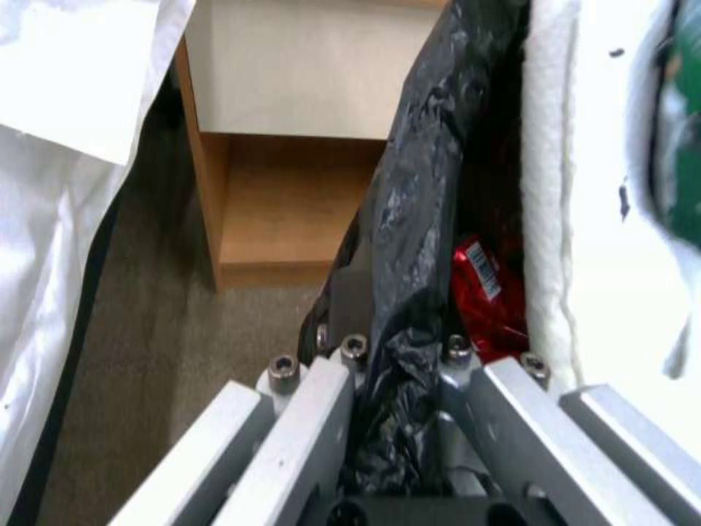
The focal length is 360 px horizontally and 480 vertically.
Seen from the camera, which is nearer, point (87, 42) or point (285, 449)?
point (285, 449)

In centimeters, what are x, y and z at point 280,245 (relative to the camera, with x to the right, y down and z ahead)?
(-12.4, -2.1, 63.0)

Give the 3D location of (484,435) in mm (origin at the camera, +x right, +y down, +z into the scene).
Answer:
(33, 33, 89)

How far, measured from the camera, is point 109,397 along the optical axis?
533mm

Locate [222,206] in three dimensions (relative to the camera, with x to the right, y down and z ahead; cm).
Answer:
(-21.9, -7.0, 60.5)

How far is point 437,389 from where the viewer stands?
9.5 cm

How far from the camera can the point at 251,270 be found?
0.62 metres

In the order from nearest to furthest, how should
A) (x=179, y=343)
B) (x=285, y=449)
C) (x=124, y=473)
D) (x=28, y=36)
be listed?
(x=285, y=449), (x=28, y=36), (x=124, y=473), (x=179, y=343)

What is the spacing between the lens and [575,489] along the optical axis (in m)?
0.06

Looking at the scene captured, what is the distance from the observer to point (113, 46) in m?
0.18

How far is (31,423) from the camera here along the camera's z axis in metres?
0.18

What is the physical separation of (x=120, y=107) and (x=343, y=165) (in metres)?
0.56

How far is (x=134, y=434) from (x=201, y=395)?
97 millimetres

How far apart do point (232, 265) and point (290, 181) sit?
0.17m

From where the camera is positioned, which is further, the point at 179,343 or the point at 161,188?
the point at 161,188

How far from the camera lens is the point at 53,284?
20.0 cm

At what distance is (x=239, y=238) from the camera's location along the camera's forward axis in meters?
0.62

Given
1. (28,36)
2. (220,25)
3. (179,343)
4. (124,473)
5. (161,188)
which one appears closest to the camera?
(28,36)

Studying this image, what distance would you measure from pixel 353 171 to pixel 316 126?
28.8cm

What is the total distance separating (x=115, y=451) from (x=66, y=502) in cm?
6.6

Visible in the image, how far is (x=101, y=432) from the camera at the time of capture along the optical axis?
0.51 m

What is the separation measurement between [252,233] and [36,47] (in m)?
0.47

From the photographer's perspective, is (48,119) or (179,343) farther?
(179,343)
